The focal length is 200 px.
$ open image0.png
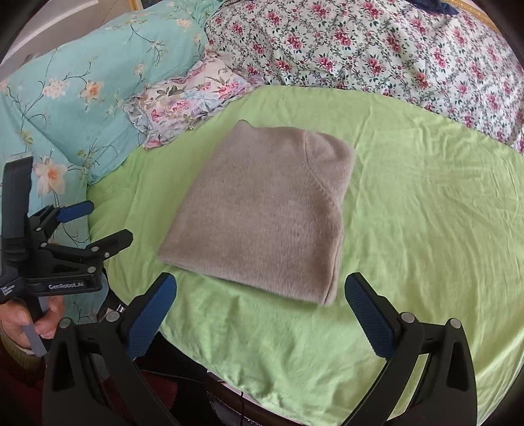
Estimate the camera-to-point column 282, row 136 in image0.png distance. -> about 333 millimeters
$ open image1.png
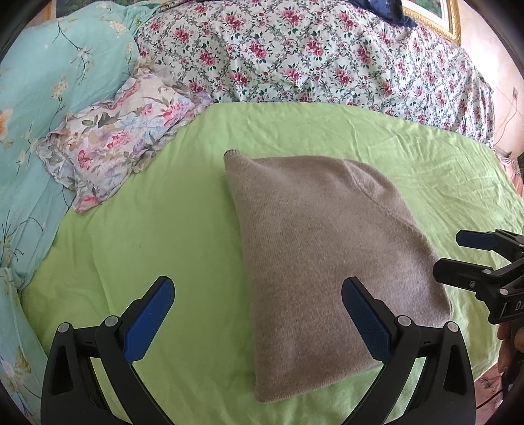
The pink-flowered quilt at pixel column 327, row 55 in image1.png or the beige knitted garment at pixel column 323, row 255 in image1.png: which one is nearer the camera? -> the beige knitted garment
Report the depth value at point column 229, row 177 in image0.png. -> about 275 millimeters
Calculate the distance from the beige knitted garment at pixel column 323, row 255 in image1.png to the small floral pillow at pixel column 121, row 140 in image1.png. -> about 435 millimeters
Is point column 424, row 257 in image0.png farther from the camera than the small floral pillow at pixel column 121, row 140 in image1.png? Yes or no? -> no
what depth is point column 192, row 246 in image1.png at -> about 258 millimeters
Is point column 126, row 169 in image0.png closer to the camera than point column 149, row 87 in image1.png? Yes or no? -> no
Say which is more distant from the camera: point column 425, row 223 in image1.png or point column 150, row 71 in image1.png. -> point column 150, row 71 in image1.png
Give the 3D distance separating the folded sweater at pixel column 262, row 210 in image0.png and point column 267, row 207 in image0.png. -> about 7 millimeters
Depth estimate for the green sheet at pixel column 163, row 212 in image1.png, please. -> about 301 millimeters
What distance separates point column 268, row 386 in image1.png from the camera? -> about 127 millimeters
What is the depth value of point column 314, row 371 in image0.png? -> about 159 millimeters
